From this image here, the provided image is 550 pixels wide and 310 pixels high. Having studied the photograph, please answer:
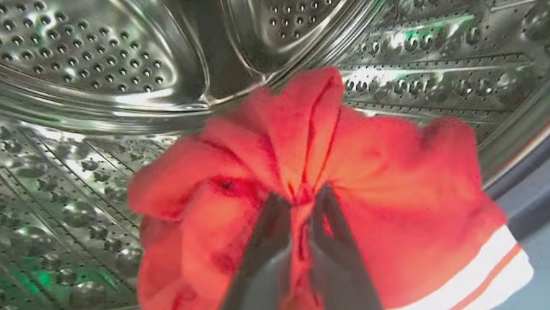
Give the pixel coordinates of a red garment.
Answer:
(355, 209)

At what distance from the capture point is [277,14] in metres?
0.403

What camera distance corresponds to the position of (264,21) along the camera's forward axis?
40.7cm

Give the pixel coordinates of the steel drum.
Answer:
(31, 66)

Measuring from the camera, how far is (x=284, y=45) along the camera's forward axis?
0.423 metres

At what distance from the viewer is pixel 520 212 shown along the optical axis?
168 mm

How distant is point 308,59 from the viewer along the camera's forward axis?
1.365ft

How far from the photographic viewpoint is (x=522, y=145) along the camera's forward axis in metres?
0.175

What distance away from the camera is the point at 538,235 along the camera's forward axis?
0.157 meters
